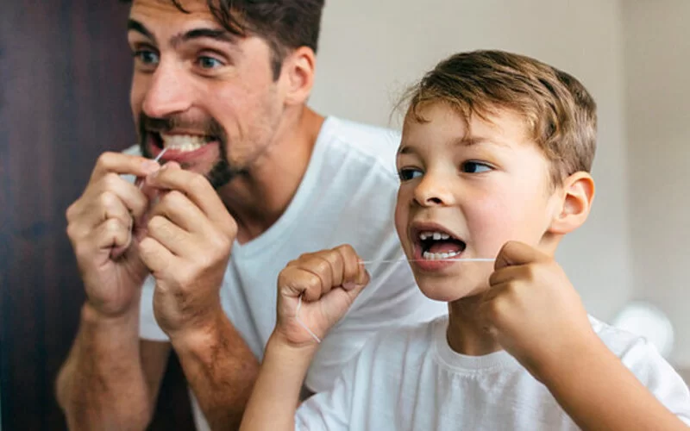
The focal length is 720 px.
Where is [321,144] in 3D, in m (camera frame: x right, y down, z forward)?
(-0.03, -0.10, 1.02)

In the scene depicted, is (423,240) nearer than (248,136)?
Yes

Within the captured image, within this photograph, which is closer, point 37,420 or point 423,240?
point 423,240

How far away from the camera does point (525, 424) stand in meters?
0.65

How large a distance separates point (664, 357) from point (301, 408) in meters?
0.39

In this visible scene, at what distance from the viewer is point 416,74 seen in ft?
2.96

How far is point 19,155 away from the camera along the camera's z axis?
0.99m

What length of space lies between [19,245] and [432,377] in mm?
625

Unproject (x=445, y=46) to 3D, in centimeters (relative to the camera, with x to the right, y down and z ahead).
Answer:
(12, -21, 88)

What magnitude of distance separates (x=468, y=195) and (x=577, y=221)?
0.38 ft

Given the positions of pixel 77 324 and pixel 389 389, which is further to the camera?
pixel 77 324

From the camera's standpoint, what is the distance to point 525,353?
56cm

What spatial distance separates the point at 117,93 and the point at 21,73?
0.43 feet

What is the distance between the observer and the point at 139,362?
100 cm

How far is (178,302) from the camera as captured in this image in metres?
0.89

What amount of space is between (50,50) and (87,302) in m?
0.36

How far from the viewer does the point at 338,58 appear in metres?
0.99

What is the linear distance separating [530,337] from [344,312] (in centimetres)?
29

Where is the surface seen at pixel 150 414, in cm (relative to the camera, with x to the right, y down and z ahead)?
(-28, 28, 102)

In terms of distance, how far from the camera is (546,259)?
57cm

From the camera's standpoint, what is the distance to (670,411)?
0.53 metres
